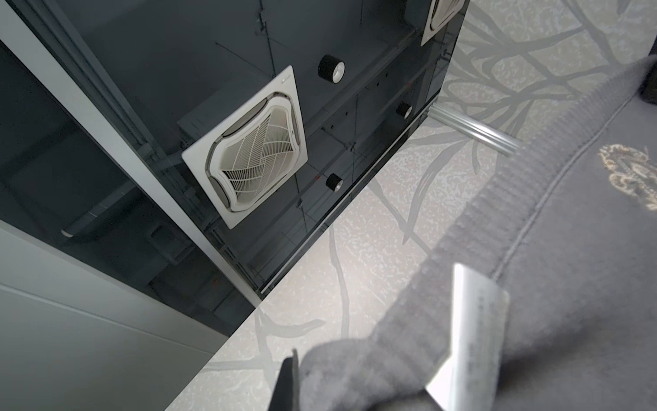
**Question:** I want to know how far the surface at (x=137, y=128) is from the camera.
**Answer:** 1.73 m

**Question:** the surface at (x=284, y=76) further from lens than the surface at (x=159, y=232)
Answer yes or no.
**Answer:** No

**Question:** For the surface at (x=18, y=210) and the surface at (x=140, y=54), whose distance to the camera is larger?
**Answer:** The surface at (x=140, y=54)

**Question:** how far away is the surface at (x=251, y=198) from the camera in this shot
**Answer:** 2.41 m

**Question:** distance from camera to the surface at (x=135, y=6)?
**Answer:** 1.75 m

**Question:** For the log: distance between the surface at (x=159, y=232) and the surface at (x=135, y=6)?
**Answer:** 1.55 m

